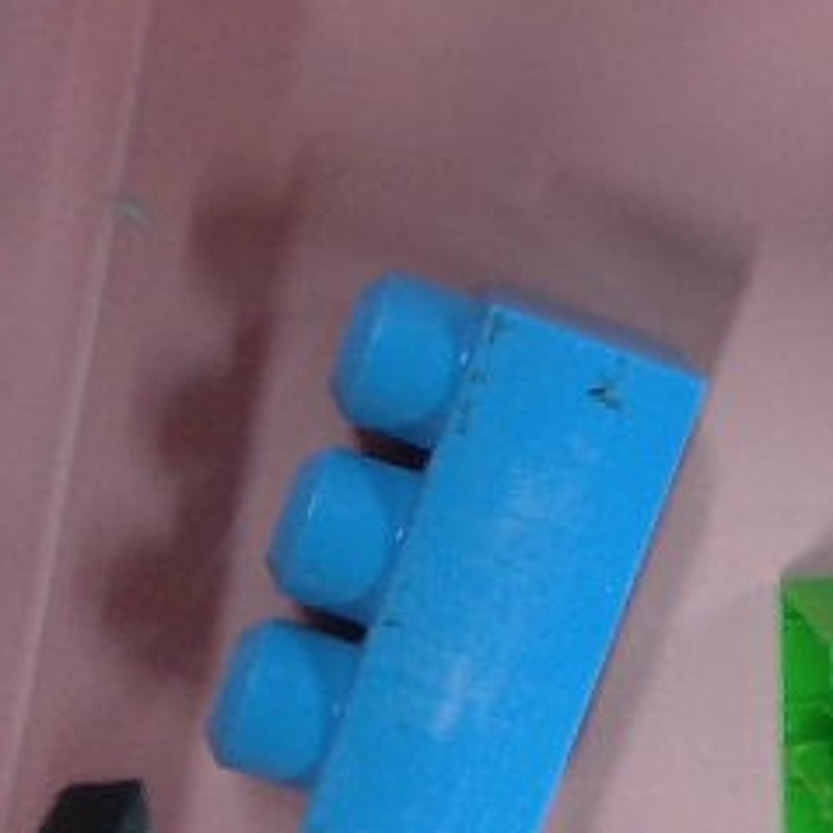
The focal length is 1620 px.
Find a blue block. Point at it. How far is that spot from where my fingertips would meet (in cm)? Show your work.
Where the fingertips would meet: at (656, 802), depth ≈ 16.0 cm
Blue block: at (477, 572), depth ≈ 27.7 cm
Forward = object depth − fingertip depth = 27.7 − 16.0 = 11.7 cm
Right of the fingertips ≈ -2.1 cm
Down from the fingertips ≈ 0.3 cm
Distance = √(forward² + right² + down²) = √(11.7² + (-2.1)² + 0.3²) = 11.9 cm
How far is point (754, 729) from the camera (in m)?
0.32
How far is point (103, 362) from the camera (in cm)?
30.7
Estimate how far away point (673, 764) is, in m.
0.32
